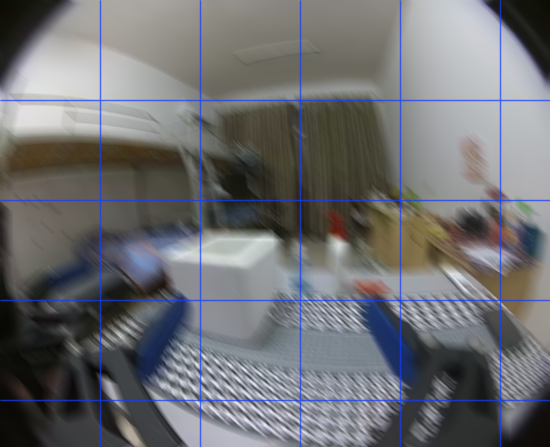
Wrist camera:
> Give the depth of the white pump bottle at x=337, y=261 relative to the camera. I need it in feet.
I'd estimate 1.5 ft.
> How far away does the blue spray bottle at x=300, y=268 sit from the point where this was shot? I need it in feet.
I'd estimate 1.7 ft.
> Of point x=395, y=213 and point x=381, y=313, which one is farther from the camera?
Point x=395, y=213 is deeper.
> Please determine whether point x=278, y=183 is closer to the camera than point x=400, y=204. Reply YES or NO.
NO.
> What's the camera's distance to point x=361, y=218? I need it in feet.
Looks like 10.1 ft.
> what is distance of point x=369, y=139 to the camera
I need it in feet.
That's 11.0 ft.
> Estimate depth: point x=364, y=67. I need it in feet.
Roughly 8.4 ft.
